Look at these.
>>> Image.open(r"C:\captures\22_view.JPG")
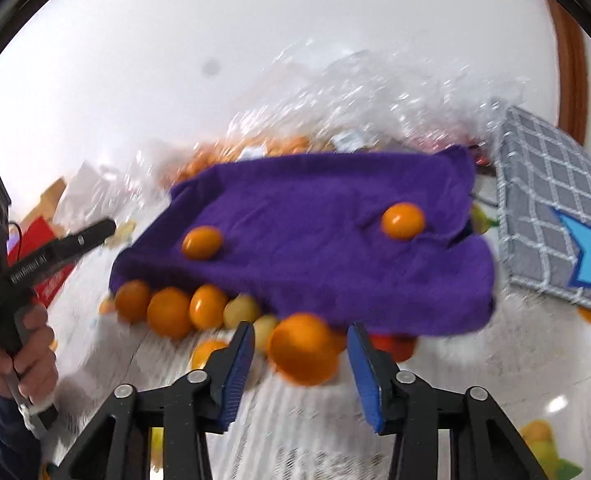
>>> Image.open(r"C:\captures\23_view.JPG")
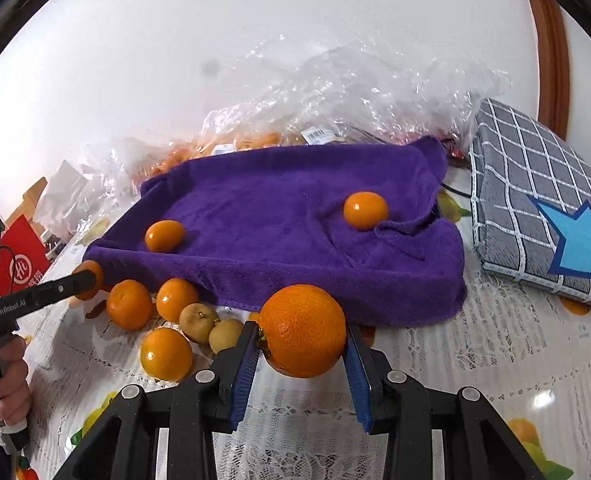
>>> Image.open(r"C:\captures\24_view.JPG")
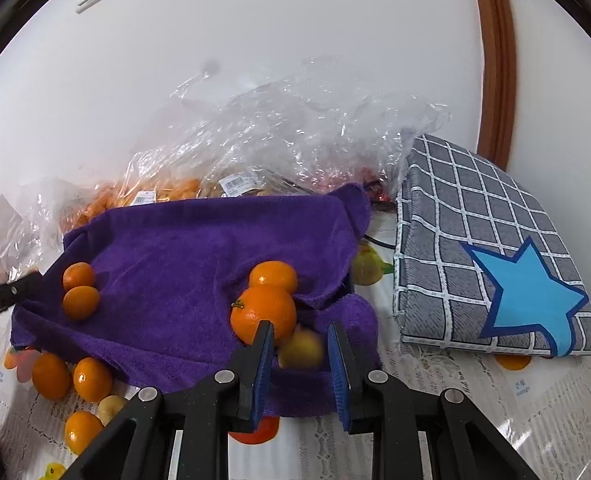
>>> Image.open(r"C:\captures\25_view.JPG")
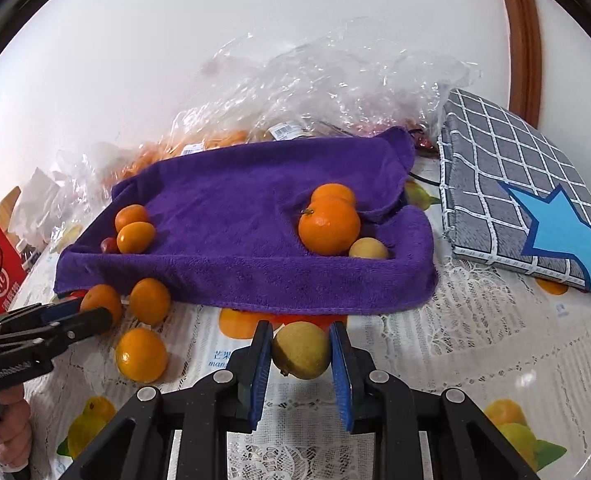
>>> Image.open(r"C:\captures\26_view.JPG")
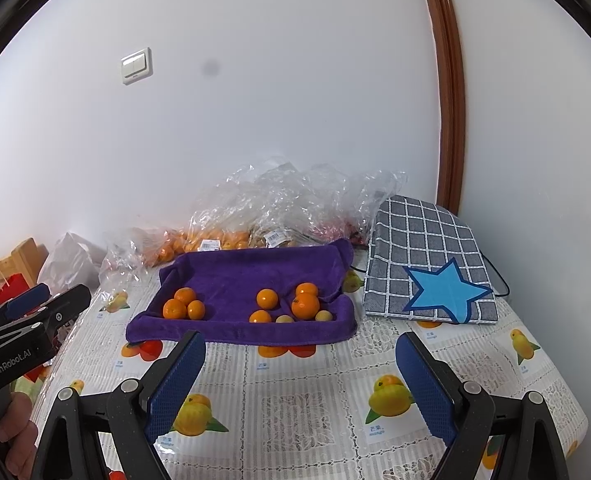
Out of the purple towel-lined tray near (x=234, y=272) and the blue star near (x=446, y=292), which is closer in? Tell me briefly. The nearer one is the blue star.
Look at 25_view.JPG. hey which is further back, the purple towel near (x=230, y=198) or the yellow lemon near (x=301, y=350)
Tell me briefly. The purple towel is the farther one.
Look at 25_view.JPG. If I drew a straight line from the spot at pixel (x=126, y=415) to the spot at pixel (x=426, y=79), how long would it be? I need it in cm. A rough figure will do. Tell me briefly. Around 37 cm.
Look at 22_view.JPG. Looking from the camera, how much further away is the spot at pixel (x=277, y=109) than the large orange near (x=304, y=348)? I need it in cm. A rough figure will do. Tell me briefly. 28 cm.
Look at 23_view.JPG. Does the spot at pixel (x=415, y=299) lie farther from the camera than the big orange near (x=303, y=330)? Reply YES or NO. YES
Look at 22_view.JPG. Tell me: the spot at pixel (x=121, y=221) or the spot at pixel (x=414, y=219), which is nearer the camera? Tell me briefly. the spot at pixel (x=414, y=219)
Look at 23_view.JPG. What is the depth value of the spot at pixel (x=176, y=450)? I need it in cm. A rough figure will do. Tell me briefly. Depth: 4 cm.
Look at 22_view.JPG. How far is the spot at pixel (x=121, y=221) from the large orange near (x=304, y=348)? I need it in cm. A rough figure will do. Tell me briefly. ~41 cm
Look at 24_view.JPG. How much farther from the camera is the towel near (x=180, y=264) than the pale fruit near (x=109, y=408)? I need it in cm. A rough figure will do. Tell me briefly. Something like 14 cm.
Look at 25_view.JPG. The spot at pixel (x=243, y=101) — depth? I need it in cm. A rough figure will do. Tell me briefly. Close to 38 cm.
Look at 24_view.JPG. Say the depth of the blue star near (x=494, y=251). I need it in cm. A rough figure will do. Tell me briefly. Approximately 20 cm.
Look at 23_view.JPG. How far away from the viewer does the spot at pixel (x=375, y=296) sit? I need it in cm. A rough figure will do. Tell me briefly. It's roughly 13 cm from the lens.
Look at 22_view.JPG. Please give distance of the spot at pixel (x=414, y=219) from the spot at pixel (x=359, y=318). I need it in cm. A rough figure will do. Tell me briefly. Straight line: 10 cm.
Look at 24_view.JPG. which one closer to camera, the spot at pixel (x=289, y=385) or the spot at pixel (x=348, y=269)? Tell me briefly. The spot at pixel (x=289, y=385), by the look of it.
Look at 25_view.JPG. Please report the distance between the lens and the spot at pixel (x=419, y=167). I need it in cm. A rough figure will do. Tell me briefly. 28 cm from the camera.
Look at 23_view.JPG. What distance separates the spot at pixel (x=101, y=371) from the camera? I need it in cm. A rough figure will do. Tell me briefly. That's 14 cm.
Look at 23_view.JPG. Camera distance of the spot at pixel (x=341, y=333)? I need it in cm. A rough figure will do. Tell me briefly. The spot at pixel (x=341, y=333) sits about 10 cm away.
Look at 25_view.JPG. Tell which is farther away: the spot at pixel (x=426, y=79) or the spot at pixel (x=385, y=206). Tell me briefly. The spot at pixel (x=426, y=79) is deeper.
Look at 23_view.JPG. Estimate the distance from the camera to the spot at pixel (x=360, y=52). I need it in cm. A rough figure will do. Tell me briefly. That's 25 cm.
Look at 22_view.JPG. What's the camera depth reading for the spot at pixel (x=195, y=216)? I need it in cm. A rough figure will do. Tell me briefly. Close to 32 cm.
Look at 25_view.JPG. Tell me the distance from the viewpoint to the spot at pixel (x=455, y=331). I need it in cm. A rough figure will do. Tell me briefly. The spot at pixel (x=455, y=331) sits about 12 cm away.
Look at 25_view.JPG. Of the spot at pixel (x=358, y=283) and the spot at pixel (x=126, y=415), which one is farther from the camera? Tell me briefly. The spot at pixel (x=358, y=283).
